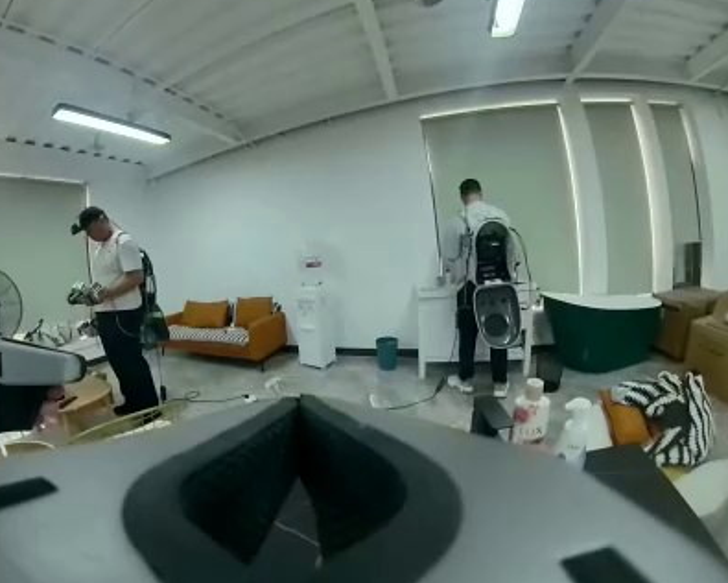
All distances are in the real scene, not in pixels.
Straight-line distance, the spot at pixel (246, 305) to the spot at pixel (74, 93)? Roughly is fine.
2.9 m.
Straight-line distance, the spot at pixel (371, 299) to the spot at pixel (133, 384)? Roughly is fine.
2.3 m.
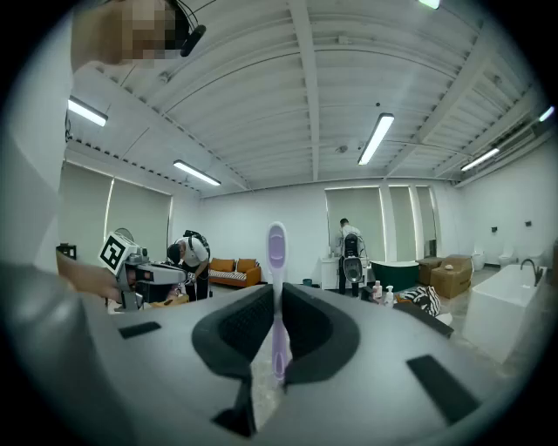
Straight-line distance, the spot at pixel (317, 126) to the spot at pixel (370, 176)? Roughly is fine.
2.1 m.
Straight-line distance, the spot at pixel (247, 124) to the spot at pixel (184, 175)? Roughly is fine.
2.3 m.
